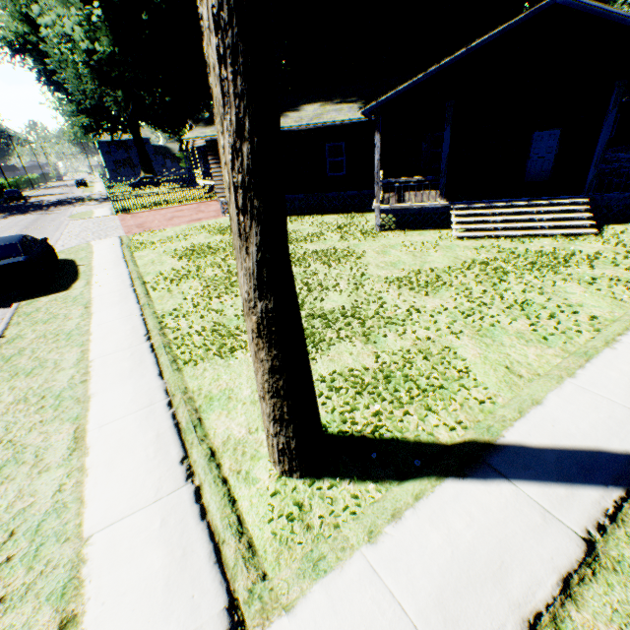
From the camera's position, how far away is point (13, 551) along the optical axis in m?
3.30

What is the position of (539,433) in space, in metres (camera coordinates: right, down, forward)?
(2.86, 1.51, 4.00)

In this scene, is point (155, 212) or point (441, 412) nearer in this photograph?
point (441, 412)

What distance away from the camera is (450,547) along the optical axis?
299cm

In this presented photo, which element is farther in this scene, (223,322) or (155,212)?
(155,212)

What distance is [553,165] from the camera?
50.0ft

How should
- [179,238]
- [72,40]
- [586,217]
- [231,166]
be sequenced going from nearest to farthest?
[231,166]
[586,217]
[179,238]
[72,40]

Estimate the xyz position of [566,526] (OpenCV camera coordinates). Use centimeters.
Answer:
(245, 205, 306)

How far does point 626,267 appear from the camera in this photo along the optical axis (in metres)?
8.33

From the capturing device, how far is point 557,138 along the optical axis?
1475 cm

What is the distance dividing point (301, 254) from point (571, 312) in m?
7.94

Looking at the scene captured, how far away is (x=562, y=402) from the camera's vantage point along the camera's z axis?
441 cm

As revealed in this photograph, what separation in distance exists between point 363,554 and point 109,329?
7.35 m

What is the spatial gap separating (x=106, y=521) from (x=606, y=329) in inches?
331

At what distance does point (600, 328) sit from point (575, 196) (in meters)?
8.21

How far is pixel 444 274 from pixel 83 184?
74899 millimetres

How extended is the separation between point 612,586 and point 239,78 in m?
4.86

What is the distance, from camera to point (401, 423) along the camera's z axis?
14.6ft

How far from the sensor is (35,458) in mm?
4348

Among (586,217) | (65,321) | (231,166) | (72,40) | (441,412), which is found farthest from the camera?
(72,40)

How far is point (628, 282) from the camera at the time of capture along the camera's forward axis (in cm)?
750

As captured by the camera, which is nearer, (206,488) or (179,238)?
(206,488)

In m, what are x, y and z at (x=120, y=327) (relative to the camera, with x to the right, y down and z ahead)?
(-4.71, 0.30, 7.63)
